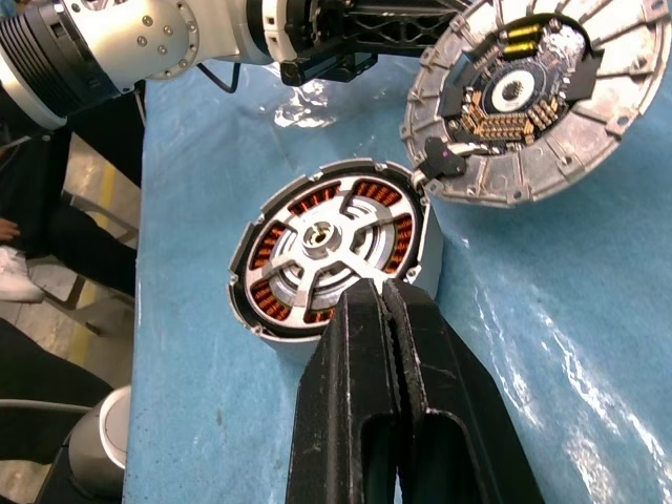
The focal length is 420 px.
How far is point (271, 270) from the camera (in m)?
0.178
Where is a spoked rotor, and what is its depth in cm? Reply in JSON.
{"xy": [331, 249], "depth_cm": 16.6}
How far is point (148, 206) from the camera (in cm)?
33.5
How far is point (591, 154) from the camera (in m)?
0.124
